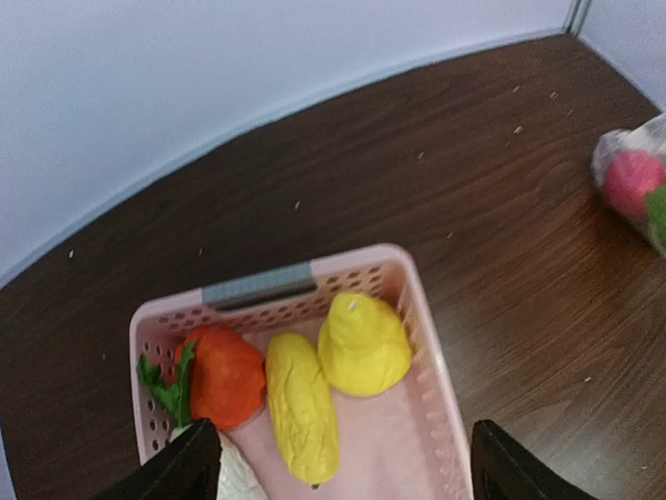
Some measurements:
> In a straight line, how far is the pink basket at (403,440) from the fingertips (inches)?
7.4 inches
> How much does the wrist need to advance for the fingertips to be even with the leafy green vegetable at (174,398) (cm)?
9.4 centimetres
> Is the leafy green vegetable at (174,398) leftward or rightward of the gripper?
Left
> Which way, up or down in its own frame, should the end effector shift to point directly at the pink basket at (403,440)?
Down
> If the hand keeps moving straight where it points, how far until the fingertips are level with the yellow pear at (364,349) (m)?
0.113 metres
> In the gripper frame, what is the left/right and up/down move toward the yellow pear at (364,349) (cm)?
1.3 centimetres to the right, 5.5 centimetres down
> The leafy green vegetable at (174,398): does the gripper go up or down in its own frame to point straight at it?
Down
